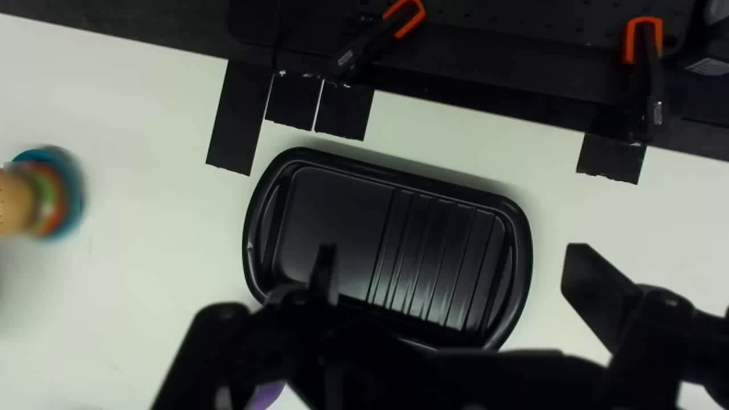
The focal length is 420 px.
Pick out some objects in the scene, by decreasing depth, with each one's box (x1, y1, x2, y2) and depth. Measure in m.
colorful stacking ring toy: [13, 149, 83, 238]; 0.435 m
black orange clamp: [328, 0, 426, 79]; 0.388 m
black rectangular tray: [243, 149, 532, 348]; 0.385 m
black orange clamp: [622, 17, 669, 143]; 0.348 m

